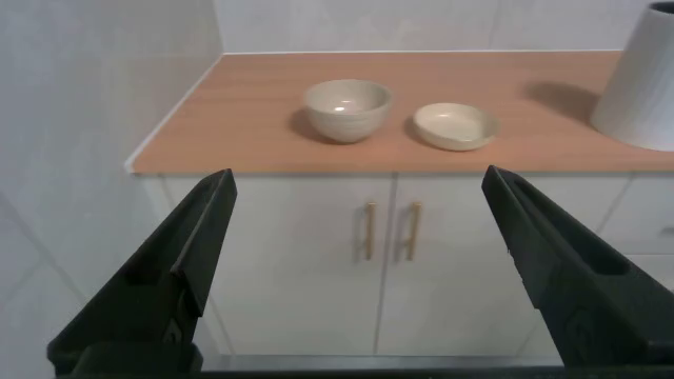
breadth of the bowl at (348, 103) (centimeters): 12.2
